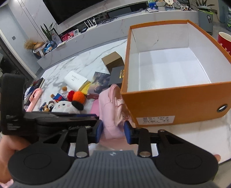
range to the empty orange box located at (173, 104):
13.4 cm
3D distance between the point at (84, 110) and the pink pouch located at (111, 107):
18.3 cm
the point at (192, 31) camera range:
22.3 cm
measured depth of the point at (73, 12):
129.0 cm
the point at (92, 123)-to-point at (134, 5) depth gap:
108.7 cm
